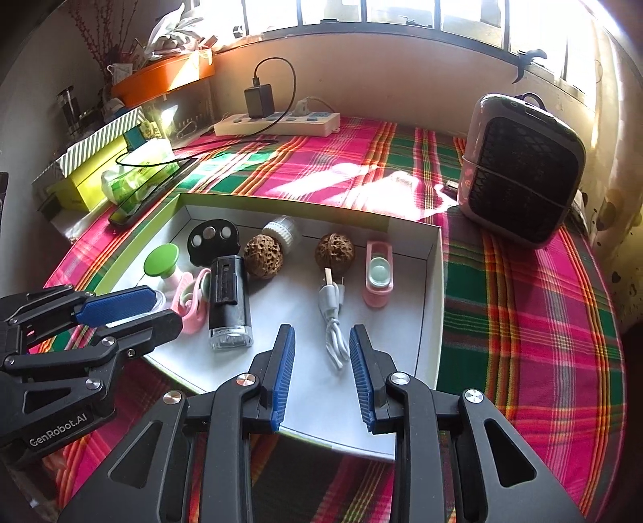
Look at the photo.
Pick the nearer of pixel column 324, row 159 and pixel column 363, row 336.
Pixel column 363, row 336.
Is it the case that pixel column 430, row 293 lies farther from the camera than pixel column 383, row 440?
Yep.
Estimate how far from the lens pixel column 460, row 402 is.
Approx. 6.5 cm.
